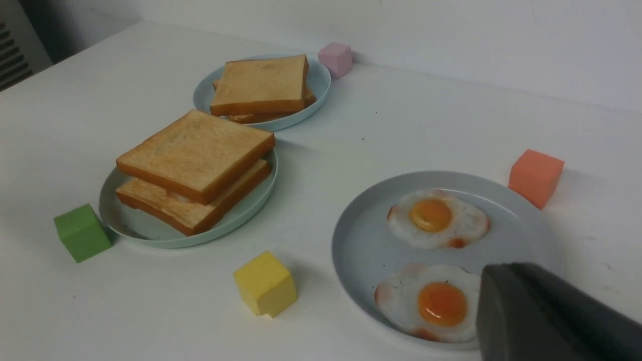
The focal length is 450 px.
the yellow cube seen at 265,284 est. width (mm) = 44
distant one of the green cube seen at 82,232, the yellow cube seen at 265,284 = green cube
